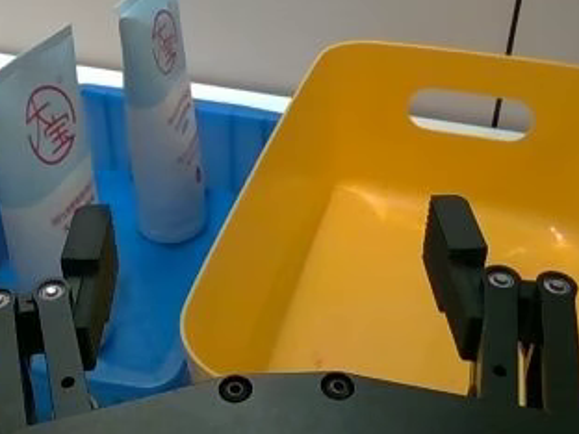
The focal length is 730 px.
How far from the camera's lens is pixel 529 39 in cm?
57.3

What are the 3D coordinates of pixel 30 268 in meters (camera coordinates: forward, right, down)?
(0.350, -0.125, 0.024)

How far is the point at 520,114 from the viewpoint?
1.995 ft

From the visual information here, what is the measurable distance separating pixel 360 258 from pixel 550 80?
147 mm

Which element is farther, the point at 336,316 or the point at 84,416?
the point at 336,316

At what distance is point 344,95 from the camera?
451 mm

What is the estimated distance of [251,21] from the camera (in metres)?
0.621

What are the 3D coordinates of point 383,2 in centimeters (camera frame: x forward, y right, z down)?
(58.2, 7.6, -17.4)

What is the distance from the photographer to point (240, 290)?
1.048 feet

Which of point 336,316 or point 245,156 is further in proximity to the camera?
point 245,156

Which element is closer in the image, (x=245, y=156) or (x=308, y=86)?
(x=308, y=86)

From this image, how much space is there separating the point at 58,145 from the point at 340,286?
18.0 cm

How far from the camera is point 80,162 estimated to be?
1.138 feet

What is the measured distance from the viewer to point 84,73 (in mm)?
681

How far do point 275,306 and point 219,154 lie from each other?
0.151m

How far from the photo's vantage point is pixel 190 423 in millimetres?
119

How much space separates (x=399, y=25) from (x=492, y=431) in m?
0.515

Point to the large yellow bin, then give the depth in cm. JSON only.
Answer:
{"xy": [537, 234], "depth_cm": 45.0}
